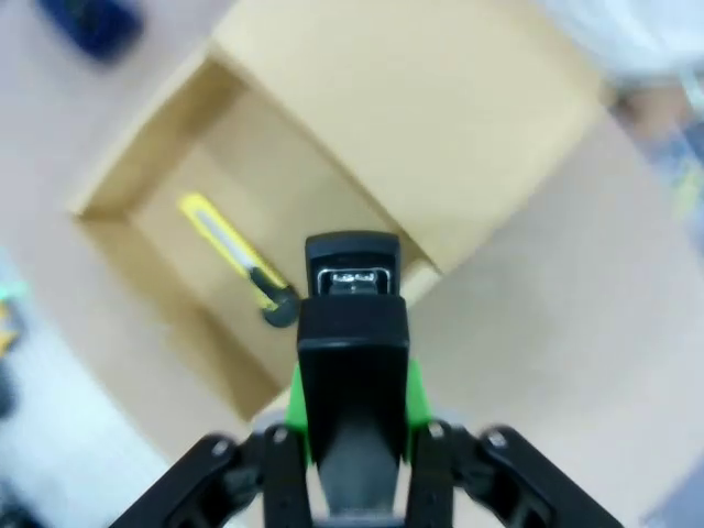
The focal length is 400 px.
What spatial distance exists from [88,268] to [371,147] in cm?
32.7

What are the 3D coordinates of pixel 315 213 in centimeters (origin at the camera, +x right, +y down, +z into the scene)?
(-3.2, -5.2, 34.8)

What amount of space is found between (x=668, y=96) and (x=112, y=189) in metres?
0.567

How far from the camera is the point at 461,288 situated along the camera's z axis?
0.347 meters

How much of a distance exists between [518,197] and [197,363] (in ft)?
0.866

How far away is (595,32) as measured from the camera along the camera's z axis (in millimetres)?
306

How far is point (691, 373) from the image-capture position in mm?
343

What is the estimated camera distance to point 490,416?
0.359m

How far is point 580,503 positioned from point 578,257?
0.319 m

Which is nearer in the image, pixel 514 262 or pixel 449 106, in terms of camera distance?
pixel 449 106

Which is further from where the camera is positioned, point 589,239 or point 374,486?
point 589,239

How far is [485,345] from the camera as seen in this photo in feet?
1.153

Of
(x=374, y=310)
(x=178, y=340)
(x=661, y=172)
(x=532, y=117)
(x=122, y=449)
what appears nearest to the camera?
(x=374, y=310)

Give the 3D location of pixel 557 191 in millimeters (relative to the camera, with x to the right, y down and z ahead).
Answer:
(190, -75, 331)

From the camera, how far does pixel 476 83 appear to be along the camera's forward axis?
0.244 metres

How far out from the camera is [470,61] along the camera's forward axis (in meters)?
0.243

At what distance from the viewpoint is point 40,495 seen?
1.854 feet

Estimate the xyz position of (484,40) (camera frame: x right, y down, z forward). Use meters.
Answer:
(0.094, -0.166, 0.240)

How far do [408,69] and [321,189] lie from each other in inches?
5.31

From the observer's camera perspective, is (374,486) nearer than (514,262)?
Yes

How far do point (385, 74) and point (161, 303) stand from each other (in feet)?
0.809

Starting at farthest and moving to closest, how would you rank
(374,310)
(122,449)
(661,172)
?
(122,449)
(661,172)
(374,310)

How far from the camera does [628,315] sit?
13.38 inches
